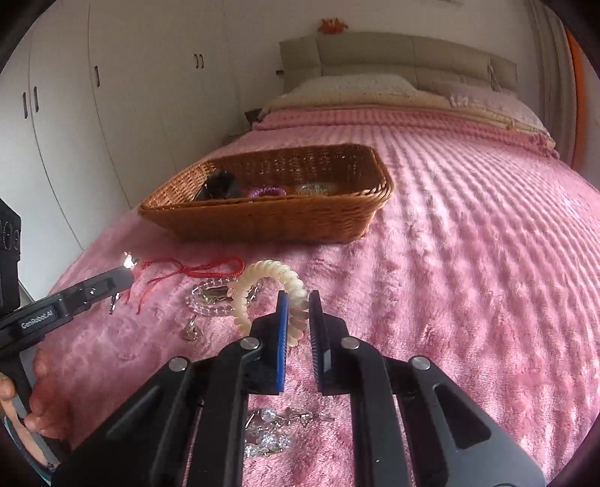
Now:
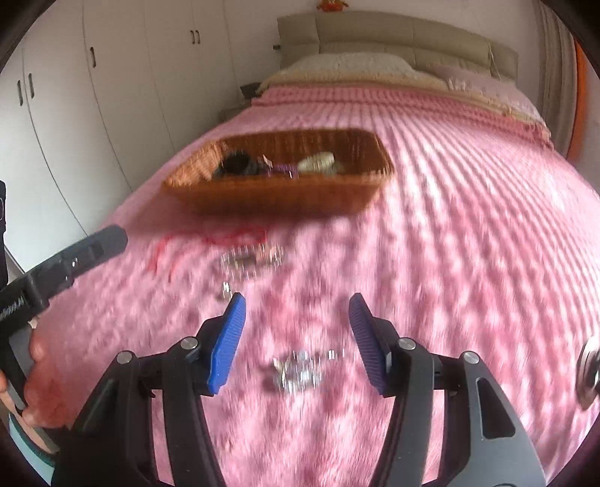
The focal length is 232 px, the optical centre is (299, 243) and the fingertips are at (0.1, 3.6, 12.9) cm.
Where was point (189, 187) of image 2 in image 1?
[169, 209]
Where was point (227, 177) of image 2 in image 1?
[209, 198]
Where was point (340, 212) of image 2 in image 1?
[329, 237]
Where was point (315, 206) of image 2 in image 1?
[300, 231]
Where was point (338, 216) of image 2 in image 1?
[327, 243]
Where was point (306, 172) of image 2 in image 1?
[294, 193]
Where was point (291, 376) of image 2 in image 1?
[252, 437]
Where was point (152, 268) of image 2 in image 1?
[125, 295]
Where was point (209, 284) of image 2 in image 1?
[175, 318]
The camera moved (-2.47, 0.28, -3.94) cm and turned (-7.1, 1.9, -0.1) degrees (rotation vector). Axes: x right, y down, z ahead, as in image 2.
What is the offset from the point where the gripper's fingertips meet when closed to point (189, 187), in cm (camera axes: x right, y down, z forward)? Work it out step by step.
In image 1: (169, 209)
Lens distortion: too large to triangulate
Estimated depth ~ 24.4 cm
Right of the camera ~ -12.9 cm
Down from the camera ~ -6.6 cm
Offset = (right, down, depth) - fingertips = (-12.9, -6.6, 24.4) - (0.1, 3.6, 12.9) = (-13.0, -10.2, 11.5) cm
Between the fingers? no
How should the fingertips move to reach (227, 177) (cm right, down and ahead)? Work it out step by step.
In image 1: (209, 198)
Lens distortion: small
Corrected for the turn = (209, 198) rotated by (7.1, -1.9, 0.1) degrees = (197, 166)
Shift in x = 197 - 227 = -30 px
Pixels from centre = 197 - 299 = -102 px
Depth = (focal length * move right - pixels from centre * move ahead) / shift = (232 * (-2.47) - (-102) * (-3.94)) / (-30) = (-573.04 - 401.88) / (-30) = -974.92 / (-30) = 32.5 cm
Right of the camera ~ -10.8 cm
Down from the camera ~ -10.0 cm
Offset = (right, down, depth) - fingertips = (-10.8, -10.0, 32.5) - (0.1, 3.6, 12.9) = (-10.9, -13.6, 19.6) cm
Between the fingers? no
